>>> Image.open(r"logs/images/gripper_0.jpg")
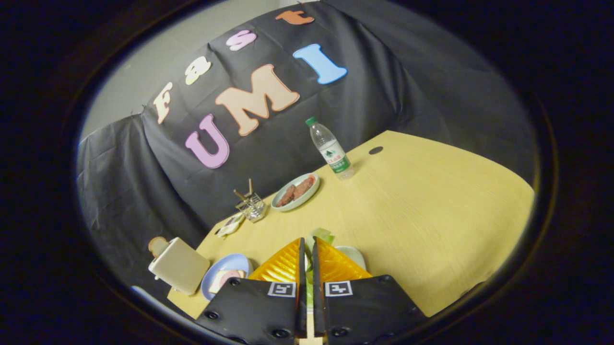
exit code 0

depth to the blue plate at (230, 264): 36.0 cm
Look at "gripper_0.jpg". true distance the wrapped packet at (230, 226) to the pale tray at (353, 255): 66.7 cm
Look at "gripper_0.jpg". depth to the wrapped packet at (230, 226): 67.5 cm
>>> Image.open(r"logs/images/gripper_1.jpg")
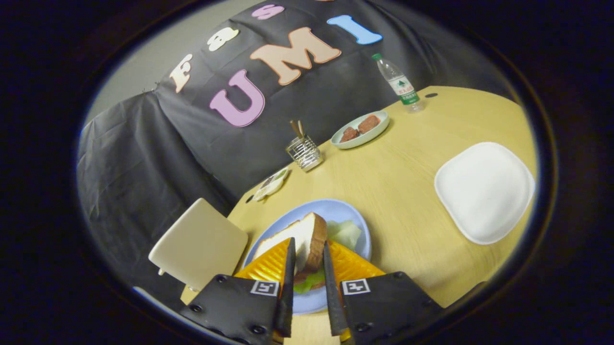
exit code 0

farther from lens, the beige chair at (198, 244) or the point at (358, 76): the point at (358, 76)
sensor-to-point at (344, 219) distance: 21.5 cm
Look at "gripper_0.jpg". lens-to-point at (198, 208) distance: 94.3 cm
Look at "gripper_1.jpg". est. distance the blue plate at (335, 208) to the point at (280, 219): 11.9 cm
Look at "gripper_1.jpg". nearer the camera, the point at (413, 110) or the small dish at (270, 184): the point at (413, 110)
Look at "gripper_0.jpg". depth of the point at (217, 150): 83.5 cm
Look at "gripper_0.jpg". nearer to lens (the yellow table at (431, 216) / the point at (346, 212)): the yellow table at (431, 216)
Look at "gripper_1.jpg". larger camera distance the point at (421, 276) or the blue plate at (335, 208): the blue plate at (335, 208)
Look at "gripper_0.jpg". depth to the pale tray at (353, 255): 21.3 cm
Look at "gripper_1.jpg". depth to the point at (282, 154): 87.0 cm
